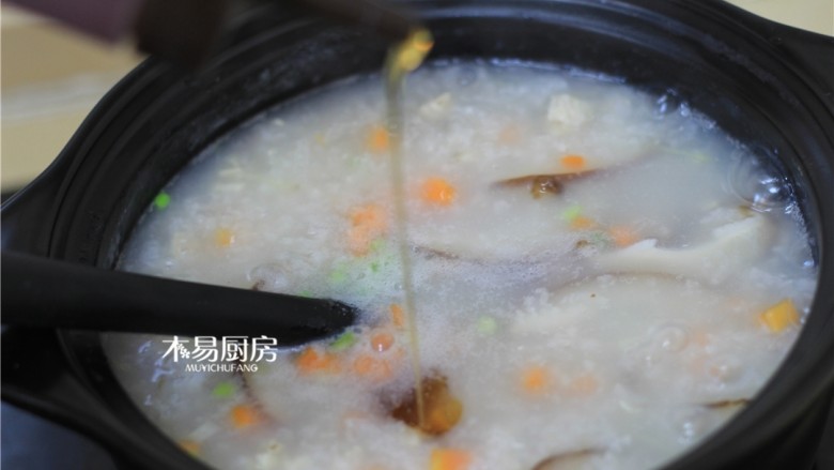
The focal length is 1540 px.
How far from the point at 564,308 is the sliced mushroom at 696,259 in cm? Leave out the unit. 3.8
How far from the point at 385,350 is the point at 71,230 in cm? Leave out the unit. 8.3
Okay, how far behind the point at 564,308 does the point at 444,78 sit in cm? Leave out the unit. 8.1
How far away does the sliced mushroom at 696,259 sit from the point where this was shot in cm? Leave out the unit. 39.7
Give me the depth of the point at 385,350. Measure in cm. Leave out the unit. 38.5
distance from camera to the point at 71,230 in cm? Leave out the unit. 37.9
